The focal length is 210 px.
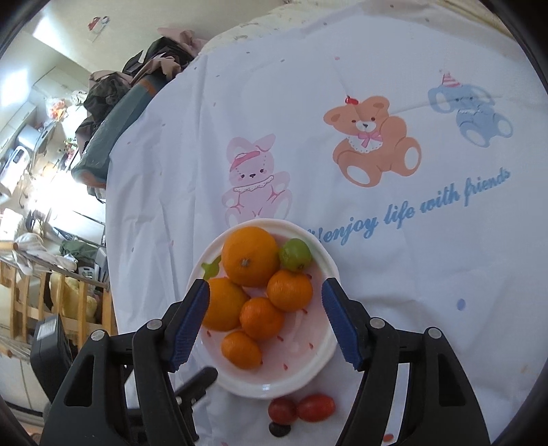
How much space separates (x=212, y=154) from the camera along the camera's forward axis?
341 millimetres

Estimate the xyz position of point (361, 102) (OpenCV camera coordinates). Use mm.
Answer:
(127, -167, 224)

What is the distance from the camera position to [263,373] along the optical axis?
7.30 inches

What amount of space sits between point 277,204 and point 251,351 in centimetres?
16.6

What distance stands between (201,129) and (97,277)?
214.2 centimetres

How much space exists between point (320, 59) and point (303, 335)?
43.7 cm

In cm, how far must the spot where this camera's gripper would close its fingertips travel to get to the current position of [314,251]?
8.0

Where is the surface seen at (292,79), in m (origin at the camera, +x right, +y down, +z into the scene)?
(0.048, -0.266, 0.308)

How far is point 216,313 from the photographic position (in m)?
0.199

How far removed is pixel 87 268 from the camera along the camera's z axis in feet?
5.322

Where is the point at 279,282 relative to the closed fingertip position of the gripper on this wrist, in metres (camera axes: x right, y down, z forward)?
(0.011, 0.013, 0.059)

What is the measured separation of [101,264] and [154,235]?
5.679 ft

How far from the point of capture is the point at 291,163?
257mm

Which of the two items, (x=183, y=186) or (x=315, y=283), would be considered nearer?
(x=315, y=283)

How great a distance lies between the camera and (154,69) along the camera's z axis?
0.565 m

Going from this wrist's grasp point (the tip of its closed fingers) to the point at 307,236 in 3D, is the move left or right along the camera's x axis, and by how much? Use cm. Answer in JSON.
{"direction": "right", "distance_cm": 3.8}

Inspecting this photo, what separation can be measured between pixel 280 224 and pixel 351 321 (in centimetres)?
15.4

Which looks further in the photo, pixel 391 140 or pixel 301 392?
pixel 391 140

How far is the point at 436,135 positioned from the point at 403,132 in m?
0.042

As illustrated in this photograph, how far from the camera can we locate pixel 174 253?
0.311 metres

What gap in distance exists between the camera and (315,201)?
0.224 m

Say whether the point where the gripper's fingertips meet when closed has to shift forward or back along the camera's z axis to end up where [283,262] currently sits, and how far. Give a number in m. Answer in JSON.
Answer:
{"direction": "forward", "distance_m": 0.067}

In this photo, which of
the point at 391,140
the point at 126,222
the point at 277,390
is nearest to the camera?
the point at 277,390

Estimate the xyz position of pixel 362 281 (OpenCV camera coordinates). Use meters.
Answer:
(0.087, 0.048, 0.171)

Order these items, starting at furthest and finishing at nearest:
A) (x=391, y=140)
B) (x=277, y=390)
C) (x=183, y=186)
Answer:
(x=183, y=186) → (x=391, y=140) → (x=277, y=390)

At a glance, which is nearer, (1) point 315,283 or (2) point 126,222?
(1) point 315,283

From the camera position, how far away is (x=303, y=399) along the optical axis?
147 mm
